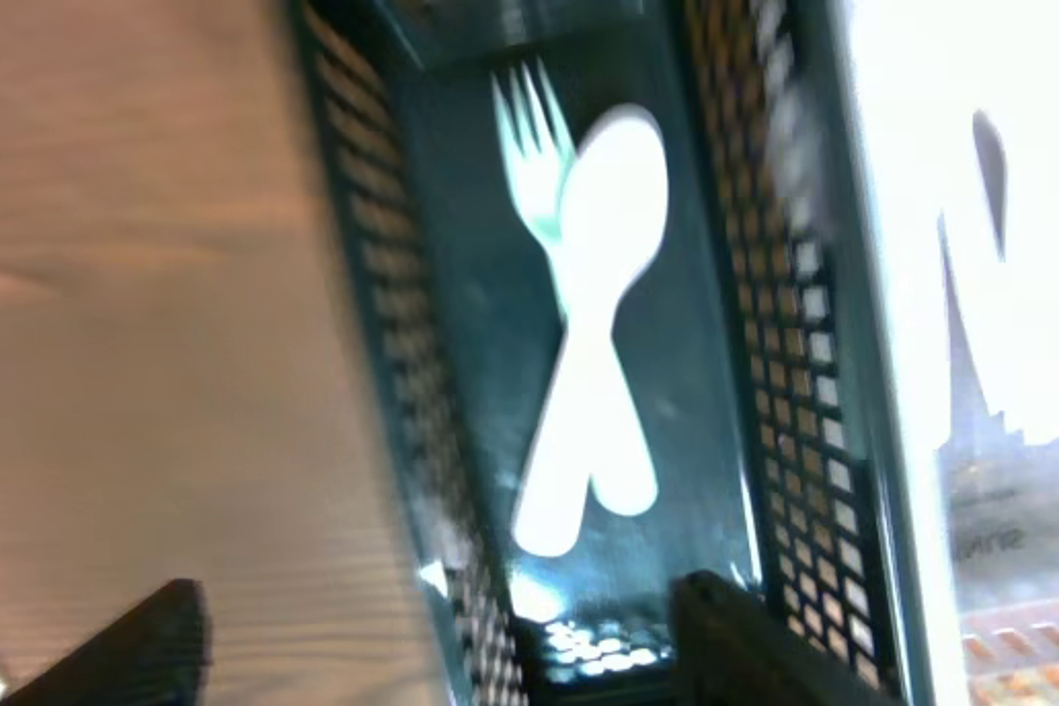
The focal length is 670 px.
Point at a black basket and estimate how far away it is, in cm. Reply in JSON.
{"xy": [746, 325], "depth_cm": 22.9}
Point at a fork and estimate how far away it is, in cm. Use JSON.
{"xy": [534, 140], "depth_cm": 24.0}
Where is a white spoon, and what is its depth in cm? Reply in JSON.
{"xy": [616, 185], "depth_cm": 22.8}
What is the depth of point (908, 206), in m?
0.24
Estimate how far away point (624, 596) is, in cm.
26.7
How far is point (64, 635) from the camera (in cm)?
29.5
